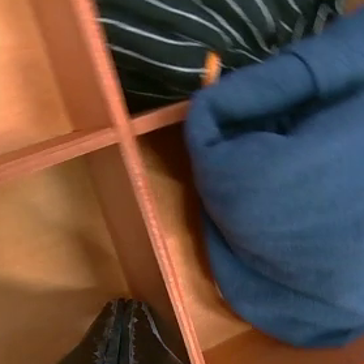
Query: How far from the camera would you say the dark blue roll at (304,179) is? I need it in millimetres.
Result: About 119 mm
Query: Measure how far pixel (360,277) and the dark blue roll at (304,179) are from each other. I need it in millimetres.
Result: About 33 mm
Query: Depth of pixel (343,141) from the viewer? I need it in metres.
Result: About 0.12 m
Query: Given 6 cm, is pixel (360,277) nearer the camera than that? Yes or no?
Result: No
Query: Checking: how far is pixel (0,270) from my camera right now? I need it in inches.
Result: About 5 in
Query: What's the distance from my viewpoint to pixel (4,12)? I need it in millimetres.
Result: About 131 mm
